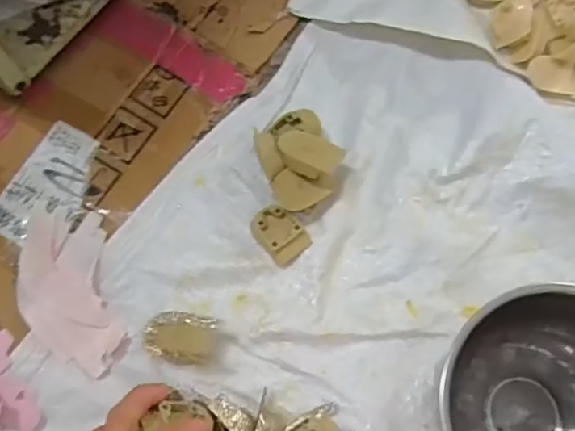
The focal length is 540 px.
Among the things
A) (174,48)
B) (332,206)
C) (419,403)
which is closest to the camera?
(419,403)

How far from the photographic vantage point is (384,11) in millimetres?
563

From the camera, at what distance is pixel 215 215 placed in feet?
1.658

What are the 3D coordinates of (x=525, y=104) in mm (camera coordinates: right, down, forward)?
(221, -103, 513)

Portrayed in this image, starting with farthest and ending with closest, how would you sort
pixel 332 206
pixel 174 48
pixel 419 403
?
pixel 174 48
pixel 332 206
pixel 419 403

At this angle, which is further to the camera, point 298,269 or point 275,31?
point 275,31

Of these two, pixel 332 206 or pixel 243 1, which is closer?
pixel 332 206

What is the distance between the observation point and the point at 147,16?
57.1 centimetres

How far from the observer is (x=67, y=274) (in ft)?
1.551

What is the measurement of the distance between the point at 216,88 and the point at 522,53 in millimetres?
320

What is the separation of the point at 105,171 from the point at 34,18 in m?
0.154

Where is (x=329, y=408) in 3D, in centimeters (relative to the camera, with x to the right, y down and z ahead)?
(3.4, 16.0, 44.5)

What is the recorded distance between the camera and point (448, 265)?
1.620 feet

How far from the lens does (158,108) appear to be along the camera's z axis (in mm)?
533

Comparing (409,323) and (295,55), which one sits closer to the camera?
(409,323)

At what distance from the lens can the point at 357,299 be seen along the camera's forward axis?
0.483 m

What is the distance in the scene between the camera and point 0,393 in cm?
43.6

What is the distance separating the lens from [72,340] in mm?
458

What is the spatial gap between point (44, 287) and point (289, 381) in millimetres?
227

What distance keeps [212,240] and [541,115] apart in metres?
0.324

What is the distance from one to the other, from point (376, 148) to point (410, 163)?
3.5cm

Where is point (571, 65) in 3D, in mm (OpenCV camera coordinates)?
(289, -152, 562)

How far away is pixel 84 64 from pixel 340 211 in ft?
0.961
